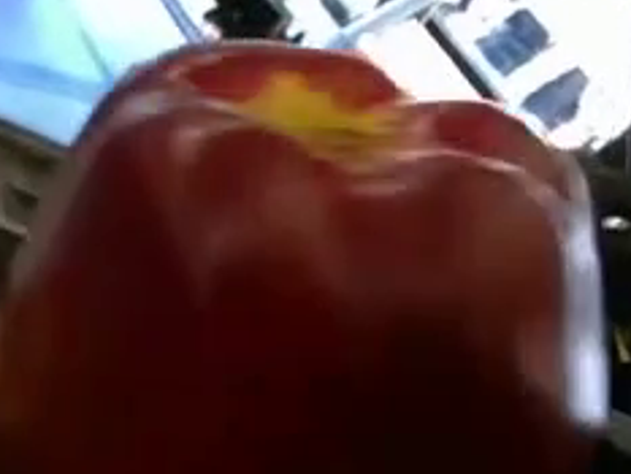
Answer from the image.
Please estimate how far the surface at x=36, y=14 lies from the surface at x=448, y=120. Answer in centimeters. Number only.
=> 333.4
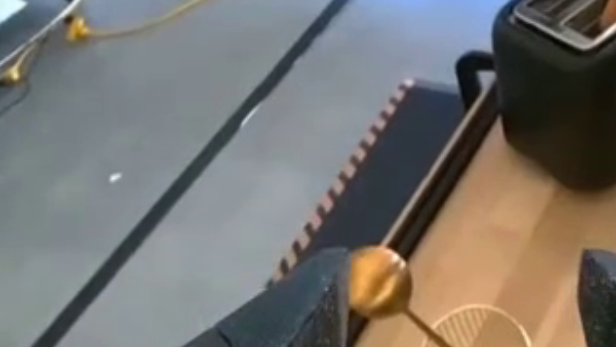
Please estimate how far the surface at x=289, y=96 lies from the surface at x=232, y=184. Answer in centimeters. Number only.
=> 39.8
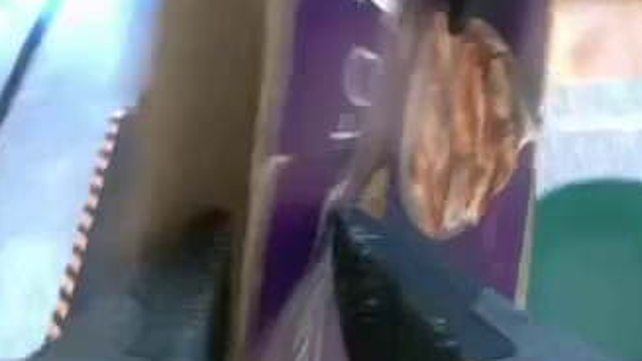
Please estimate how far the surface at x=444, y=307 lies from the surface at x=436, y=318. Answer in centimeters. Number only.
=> 0.3
